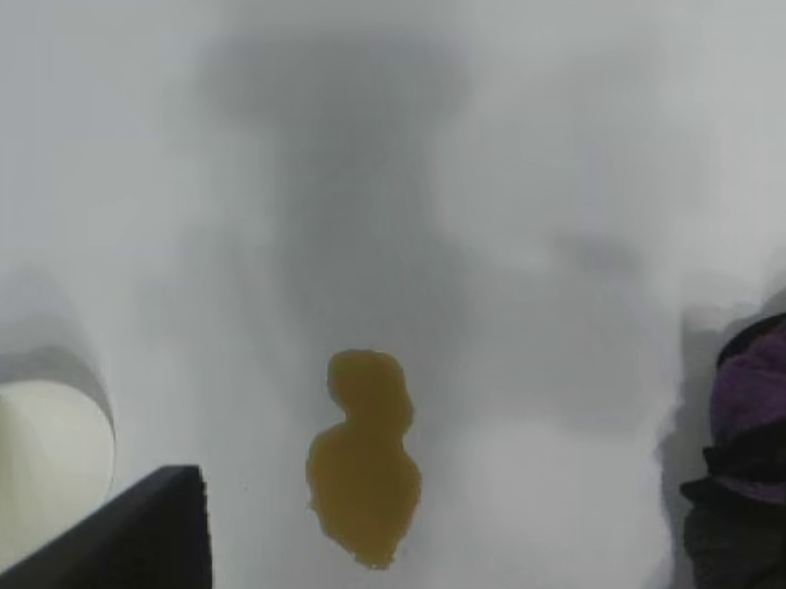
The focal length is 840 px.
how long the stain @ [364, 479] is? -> about 72 millimeters
